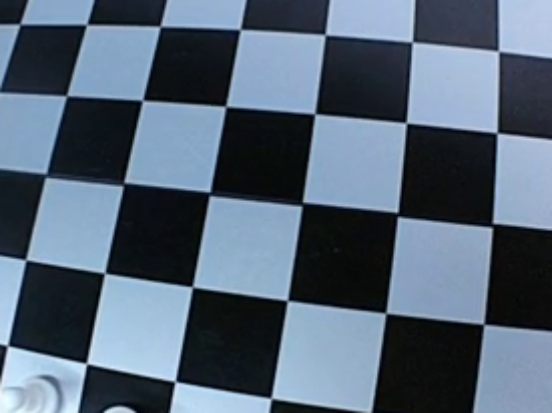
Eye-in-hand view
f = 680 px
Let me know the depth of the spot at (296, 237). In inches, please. 8.7
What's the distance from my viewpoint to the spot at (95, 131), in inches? 9.5
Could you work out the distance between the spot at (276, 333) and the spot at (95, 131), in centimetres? 9.9
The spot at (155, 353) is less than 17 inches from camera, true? Yes
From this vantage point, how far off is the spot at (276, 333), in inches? 8.4
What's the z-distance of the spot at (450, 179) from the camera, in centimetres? 22.1
